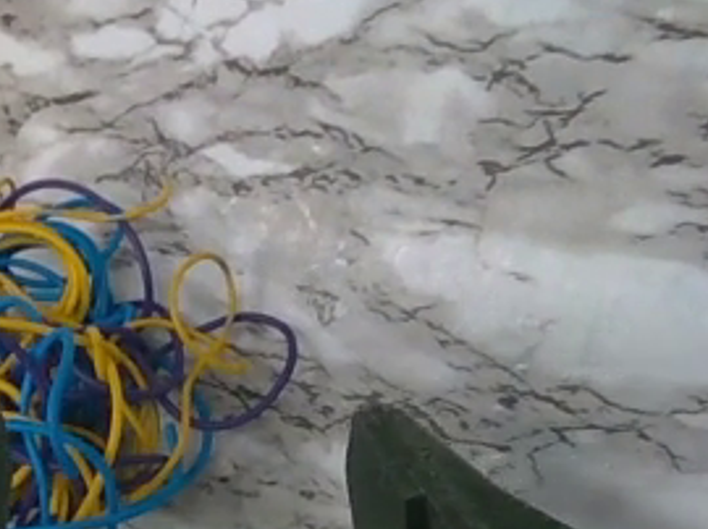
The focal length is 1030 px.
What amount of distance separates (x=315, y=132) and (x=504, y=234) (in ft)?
0.152

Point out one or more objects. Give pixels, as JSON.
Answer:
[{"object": "cables", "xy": [24, 383]}]

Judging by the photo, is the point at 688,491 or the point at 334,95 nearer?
the point at 688,491

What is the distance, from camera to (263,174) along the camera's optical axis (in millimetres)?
222

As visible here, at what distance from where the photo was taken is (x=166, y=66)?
0.774 ft

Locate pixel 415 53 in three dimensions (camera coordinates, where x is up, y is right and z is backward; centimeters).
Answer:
(4.3, 1.2, -21.3)

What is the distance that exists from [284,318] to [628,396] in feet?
0.226

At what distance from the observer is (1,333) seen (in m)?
0.209

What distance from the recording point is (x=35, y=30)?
0.253 meters

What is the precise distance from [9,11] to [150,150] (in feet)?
0.202

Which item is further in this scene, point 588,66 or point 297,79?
point 297,79

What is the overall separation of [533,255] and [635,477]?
0.044 metres

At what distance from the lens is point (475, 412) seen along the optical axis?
0.648 ft

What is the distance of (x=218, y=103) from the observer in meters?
0.229

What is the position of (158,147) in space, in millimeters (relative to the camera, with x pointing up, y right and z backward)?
(27, -45, -233)

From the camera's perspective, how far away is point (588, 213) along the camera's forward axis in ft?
0.643

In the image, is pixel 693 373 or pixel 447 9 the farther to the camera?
pixel 447 9

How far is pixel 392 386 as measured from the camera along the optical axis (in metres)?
0.204
